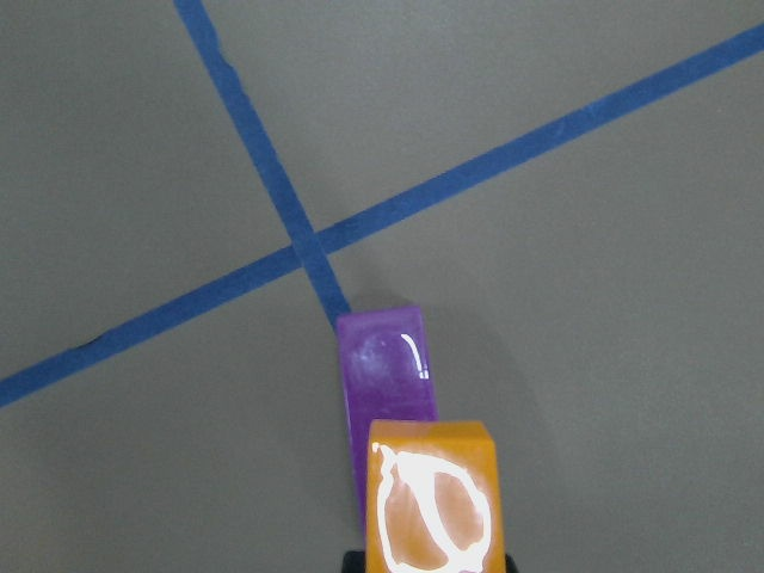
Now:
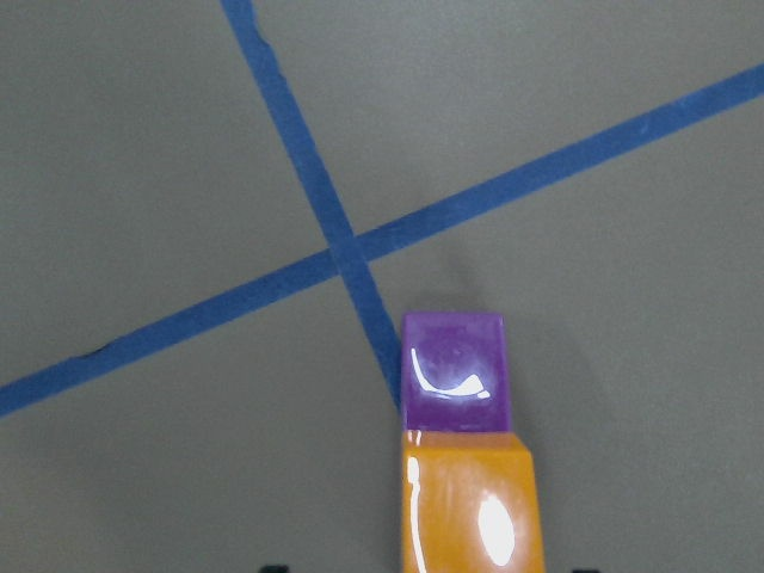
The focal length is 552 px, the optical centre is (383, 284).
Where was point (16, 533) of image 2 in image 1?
[24, 507]
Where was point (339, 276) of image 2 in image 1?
[302, 268]
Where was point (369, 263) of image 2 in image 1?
[328, 255]
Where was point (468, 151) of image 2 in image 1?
[410, 155]
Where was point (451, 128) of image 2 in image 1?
[395, 136]
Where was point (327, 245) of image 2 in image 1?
[291, 241]
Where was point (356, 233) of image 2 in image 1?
[316, 230]
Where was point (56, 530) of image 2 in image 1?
[61, 503]
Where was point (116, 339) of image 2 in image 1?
[107, 332]
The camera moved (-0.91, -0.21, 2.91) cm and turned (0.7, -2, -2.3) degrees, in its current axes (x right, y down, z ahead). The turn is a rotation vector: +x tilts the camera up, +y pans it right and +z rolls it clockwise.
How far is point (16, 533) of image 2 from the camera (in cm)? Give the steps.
In image 1: (24, 507)
Lens distortion: small
Without the rotation = (24, 507) rotated by (-0.7, 2, 2.3) degrees = (41, 496)
Parallax in y = 496 - 533 = -37 px
Pixels from centre = 496 - 284 = 212 px
Depth = (focal length * move down - pixels from centre * move ahead) / parallax = (552 * (-0.21) - 212 * 2.91) / (-37) = (-115.92 - 616.92) / (-37) = -732.84 / (-37) = 19.8 cm
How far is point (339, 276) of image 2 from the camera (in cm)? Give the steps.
In image 1: (302, 268)
Lens distortion: small
Without the rotation = (302, 268) rotated by (-0.7, 2, 2.3) degrees = (322, 272)
Parallax in x = 322 - 339 = -17 px
Pixels from centre = 322 - 383 = -61 px
Depth = (focal length * move right - pixels from centre * move ahead) / parallax = (552 * (-0.91) - (-61) * 2.91) / (-17) = (-502.32 - (-177.51)) / (-17) = -324.81 / (-17) = 19.1 cm
